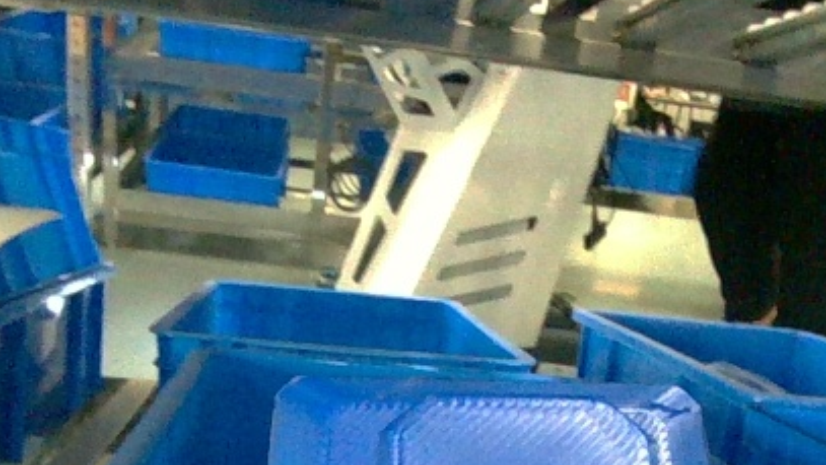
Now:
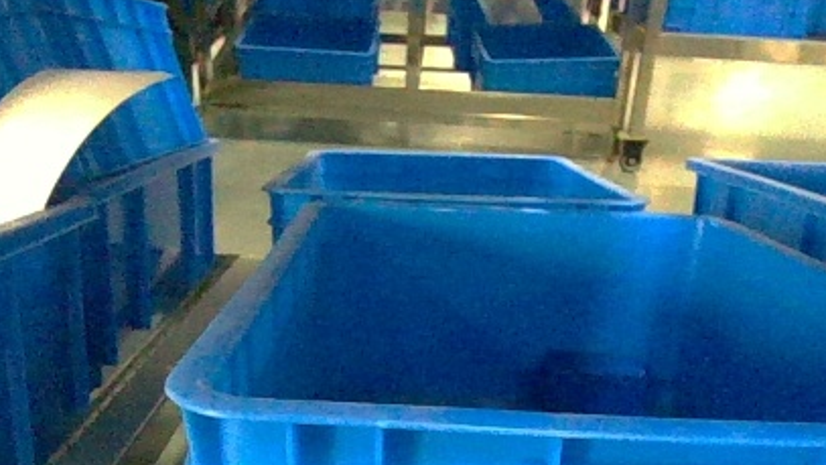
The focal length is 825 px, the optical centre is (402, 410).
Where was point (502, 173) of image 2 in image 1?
[397, 314]
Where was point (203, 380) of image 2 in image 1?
out of view
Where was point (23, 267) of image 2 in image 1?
out of view
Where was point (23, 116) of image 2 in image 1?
out of view
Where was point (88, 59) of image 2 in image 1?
out of view
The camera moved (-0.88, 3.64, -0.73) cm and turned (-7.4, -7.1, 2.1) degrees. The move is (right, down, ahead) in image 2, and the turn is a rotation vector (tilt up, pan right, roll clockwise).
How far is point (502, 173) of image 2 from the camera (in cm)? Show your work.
Same point in image 1: (397, 314)
Lens distortion: small
Corrected for the turn = (397, 314) rotated by (7.4, 7.1, -2.1) degrees = (495, 201)
Disparity in y = 201 - 173 = 28 px
Pixels from centre = 201 - 410 = -209 px
Depth = (focal length * move down - pixels from centre * move ahead) / disparity = (825 * 3.64 - (-209) * (-0.73)) / 28 = (3003 - 152.57) / 28 = 2850.43 / 28 = 101.8 cm
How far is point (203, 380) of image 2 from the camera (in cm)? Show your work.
Same point in image 1: out of view, so can't triangulate
Depth: about 25.9 cm
